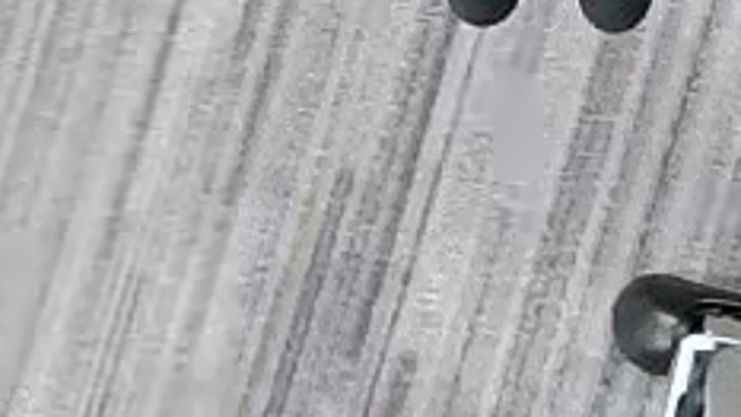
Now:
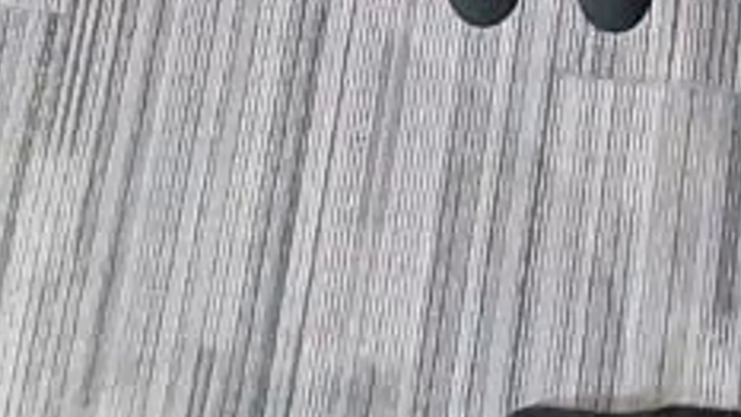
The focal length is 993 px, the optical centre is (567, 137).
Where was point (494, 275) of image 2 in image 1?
[640, 142]
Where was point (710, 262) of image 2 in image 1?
out of view
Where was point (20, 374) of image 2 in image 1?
[175, 160]
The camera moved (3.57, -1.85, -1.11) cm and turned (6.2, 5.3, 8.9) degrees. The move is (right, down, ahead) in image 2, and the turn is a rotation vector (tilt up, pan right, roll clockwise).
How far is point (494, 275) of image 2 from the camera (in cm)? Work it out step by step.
Same point in image 1: (640, 142)
Lens distortion: small
Without the rotation = (640, 142) rotated by (-6.2, -5.3, -8.9) degrees = (557, 245)
Shift in x = 557 - 494 = 63 px
Pixels from centre = 557 - 567 = -10 px
Depth = (focal length * move right - pixels from centre * move ahead) / shift = (993 * 3.57 - (-10) * (-1.11)) / 63 = (3545.01 - 11.1) / 63 = 3533.91 / 63 = 56.1 cm
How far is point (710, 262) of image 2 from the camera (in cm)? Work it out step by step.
Same point in image 1: out of view, so can't triangulate
Depth by eye ~ 56.3 cm
